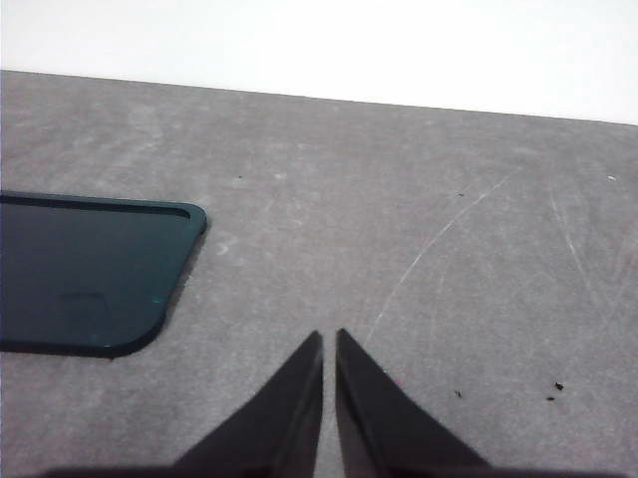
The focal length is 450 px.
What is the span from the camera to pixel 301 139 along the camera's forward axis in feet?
1.789

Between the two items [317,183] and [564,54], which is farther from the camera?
[564,54]

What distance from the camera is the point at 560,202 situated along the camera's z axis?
0.462 metres

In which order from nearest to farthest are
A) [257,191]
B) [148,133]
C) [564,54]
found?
1. [257,191]
2. [148,133]
3. [564,54]

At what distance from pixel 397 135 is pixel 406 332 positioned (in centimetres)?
35.3

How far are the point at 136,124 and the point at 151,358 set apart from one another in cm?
37.0

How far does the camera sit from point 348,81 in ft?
2.229

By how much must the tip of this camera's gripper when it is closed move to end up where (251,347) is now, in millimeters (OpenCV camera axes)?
(-46, 36, 145)

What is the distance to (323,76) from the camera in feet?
2.220

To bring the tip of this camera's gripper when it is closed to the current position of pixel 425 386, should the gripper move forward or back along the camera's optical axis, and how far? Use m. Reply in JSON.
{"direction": "forward", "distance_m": 0.131}

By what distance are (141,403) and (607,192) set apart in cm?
49.4

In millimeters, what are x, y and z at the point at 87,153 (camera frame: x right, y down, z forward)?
(-245, -86, 462)

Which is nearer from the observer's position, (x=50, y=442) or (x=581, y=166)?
(x=50, y=442)

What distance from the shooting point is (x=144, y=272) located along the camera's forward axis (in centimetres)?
31.1

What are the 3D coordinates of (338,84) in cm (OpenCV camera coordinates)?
(1.7, -23.3, 68.2)

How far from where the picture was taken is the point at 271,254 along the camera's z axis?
347 mm

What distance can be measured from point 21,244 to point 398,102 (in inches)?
21.22

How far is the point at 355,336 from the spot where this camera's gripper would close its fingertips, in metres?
0.164

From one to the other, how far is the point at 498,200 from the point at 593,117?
0.371m

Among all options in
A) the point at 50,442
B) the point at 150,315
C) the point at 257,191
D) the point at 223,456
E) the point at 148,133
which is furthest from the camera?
the point at 148,133

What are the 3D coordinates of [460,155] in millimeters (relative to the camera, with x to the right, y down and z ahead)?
(161, -99, 544)

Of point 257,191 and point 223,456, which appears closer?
point 223,456

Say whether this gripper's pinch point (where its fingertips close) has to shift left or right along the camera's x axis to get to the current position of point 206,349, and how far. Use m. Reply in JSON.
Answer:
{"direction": "left", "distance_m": 0.071}

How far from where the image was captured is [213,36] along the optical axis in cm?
65.2

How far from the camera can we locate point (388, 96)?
0.690 metres

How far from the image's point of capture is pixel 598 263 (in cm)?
37.4

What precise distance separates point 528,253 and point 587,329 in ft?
0.286
